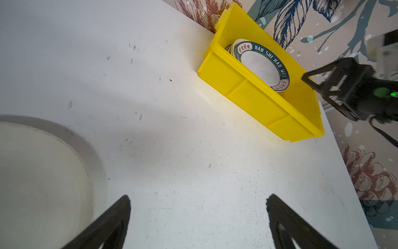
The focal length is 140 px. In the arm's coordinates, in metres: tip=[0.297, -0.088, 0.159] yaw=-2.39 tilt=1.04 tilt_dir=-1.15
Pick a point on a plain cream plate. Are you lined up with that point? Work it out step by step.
Plain cream plate: at (43, 183)
Going straight down, the gripper lands at: (149, 202)
Error right in the image: about -0.123 m
Error up in the image: about 0.019 m
Image right, in the arm's axes = (cos(yaw), sin(yaw)) = (cos(-2.39), sin(-2.39)) = (-0.731, -0.683)
Image up, in the arm's axes = (-sin(yaw), cos(yaw)) = (0.683, -0.731)
Move = error right * image right + error up * image up = -0.123 * (-0.731, -0.683) + 0.019 * (0.683, -0.731) = (0.103, 0.070) m
Goal = tip + move = (0.297, -0.088) + (0.103, 0.070) = (0.400, -0.018) m
Distance to move = sqrt(0.103^2 + 0.070^2) = 0.125 m
Lined up (within 0.02 m)? 0.125 >= 0.02, so no
